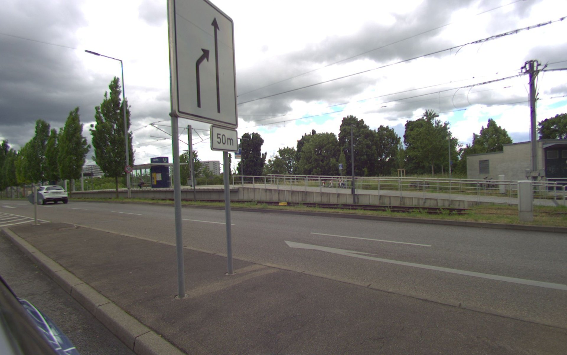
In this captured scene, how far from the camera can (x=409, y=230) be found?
8.20 meters

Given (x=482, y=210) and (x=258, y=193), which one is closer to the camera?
(x=482, y=210)

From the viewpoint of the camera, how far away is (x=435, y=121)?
98.6 ft

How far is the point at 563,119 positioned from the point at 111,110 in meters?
55.9

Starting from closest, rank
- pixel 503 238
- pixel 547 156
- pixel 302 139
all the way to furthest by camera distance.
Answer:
pixel 503 238 → pixel 547 156 → pixel 302 139

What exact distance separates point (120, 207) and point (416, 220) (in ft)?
56.3

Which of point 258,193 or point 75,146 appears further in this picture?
point 75,146

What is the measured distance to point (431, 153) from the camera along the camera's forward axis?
31.7 meters

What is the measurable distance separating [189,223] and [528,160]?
1054 inches

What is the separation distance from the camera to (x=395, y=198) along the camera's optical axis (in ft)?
54.3

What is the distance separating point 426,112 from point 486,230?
25.9m

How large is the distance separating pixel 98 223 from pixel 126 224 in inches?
52.2

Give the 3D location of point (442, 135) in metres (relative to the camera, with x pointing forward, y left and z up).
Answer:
(29.24, -16.24, 3.95)

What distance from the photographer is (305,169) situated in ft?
147

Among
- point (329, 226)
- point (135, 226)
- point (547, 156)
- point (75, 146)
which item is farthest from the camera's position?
point (75, 146)

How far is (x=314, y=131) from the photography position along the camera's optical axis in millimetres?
51595

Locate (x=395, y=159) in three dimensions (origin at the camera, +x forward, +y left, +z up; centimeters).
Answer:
(4160, -1647, 229)

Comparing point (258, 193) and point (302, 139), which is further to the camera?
point (302, 139)

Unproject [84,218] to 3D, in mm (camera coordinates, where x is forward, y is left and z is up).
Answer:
(13109, 8654, -1803)

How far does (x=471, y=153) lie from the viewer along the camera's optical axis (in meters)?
35.7

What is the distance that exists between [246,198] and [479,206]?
611 inches

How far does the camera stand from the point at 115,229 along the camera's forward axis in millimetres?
9756

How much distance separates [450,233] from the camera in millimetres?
7537
